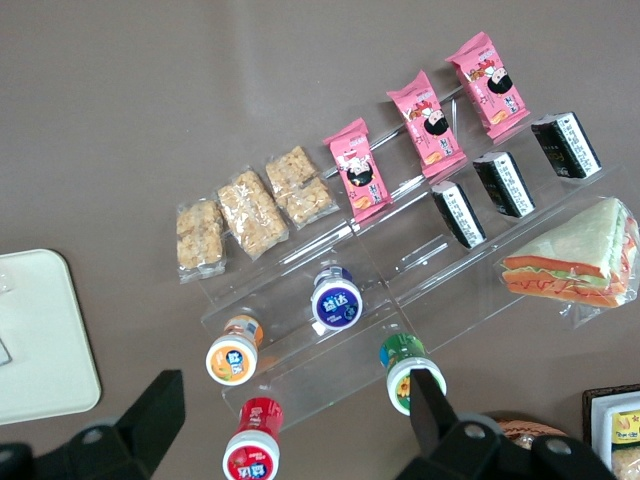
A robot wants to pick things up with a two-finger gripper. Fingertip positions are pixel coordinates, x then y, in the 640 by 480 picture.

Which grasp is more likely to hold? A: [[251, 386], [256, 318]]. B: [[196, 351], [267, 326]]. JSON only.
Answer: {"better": "B", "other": "blocked"}

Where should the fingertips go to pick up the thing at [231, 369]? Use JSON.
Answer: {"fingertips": [[202, 348], [270, 361]]}

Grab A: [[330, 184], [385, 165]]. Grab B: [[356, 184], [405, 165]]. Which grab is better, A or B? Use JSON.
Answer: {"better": "A", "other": "finger_hits_object"}

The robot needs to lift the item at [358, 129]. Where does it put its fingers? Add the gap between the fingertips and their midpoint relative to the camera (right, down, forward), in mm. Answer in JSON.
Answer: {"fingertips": [[335, 185], [381, 165]], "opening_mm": 68, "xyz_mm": [46, -89, 527]}

